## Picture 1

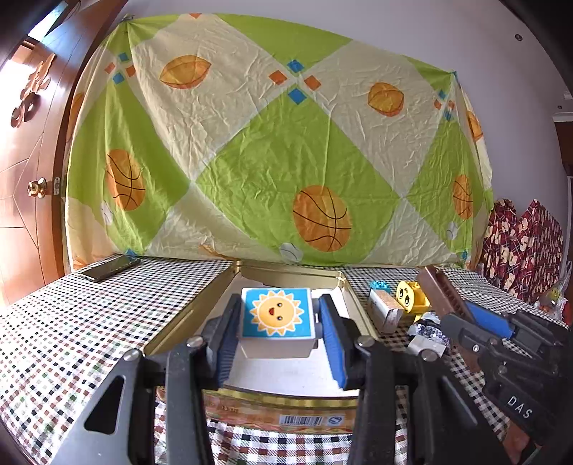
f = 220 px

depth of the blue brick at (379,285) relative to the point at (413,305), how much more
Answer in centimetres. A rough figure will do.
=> 10 centimeters
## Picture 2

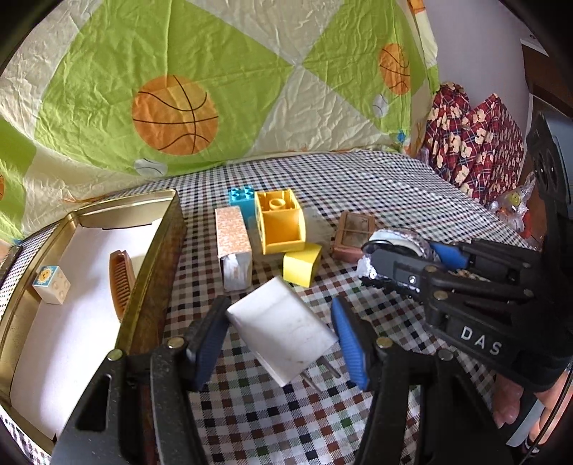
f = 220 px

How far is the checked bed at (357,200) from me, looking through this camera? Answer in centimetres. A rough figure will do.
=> 31 centimeters
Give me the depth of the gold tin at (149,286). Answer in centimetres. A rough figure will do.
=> 14 centimeters
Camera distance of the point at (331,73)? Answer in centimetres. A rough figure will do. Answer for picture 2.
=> 35 centimeters
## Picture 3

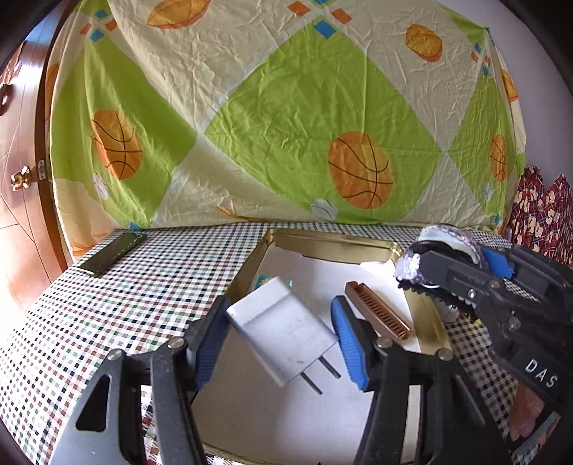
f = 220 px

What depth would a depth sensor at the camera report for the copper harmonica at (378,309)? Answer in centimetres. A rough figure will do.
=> 21 centimeters
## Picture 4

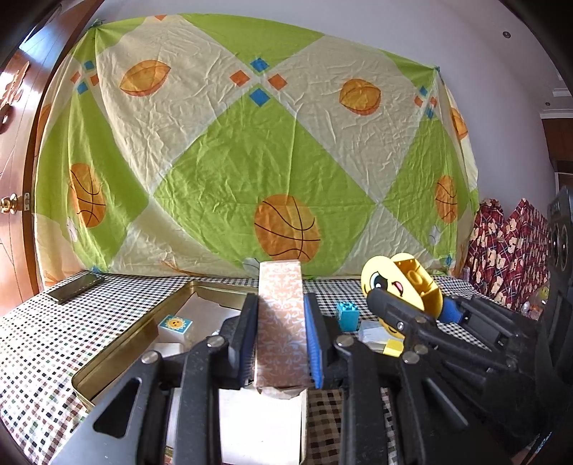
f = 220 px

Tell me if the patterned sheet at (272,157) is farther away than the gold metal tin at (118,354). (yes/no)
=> Yes
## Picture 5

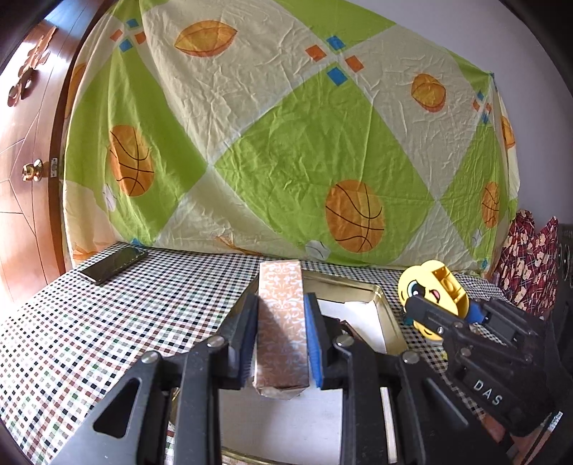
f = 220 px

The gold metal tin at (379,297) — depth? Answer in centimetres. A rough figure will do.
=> 31 centimeters
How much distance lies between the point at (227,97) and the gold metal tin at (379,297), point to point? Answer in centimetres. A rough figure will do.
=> 45 centimeters
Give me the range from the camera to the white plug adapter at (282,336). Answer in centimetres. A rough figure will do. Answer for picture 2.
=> 9 centimeters
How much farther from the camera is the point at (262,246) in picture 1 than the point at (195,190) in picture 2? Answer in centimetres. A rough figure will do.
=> 20 centimeters
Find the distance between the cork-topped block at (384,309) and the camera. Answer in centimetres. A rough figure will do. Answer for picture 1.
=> 27 centimeters
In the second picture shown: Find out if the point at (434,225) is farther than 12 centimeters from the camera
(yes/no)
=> Yes
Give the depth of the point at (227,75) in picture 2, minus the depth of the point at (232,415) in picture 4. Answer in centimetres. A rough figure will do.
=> 14 centimeters
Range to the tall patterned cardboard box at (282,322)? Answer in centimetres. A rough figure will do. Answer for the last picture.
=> 11 centimeters
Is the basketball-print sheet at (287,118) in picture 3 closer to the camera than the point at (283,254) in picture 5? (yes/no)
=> Yes
